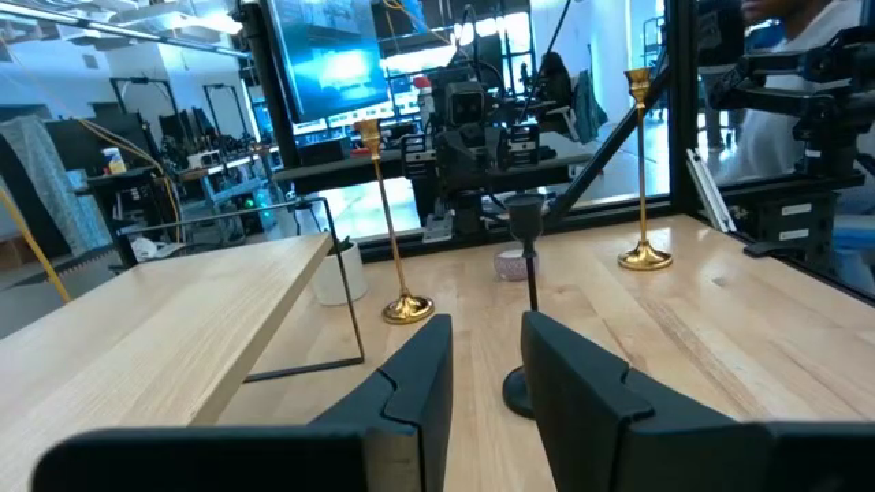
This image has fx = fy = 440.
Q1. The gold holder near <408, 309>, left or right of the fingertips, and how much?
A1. 53 mm to the left

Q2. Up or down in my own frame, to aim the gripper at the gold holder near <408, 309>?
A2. down

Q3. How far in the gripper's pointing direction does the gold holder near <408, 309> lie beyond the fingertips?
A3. 397 mm

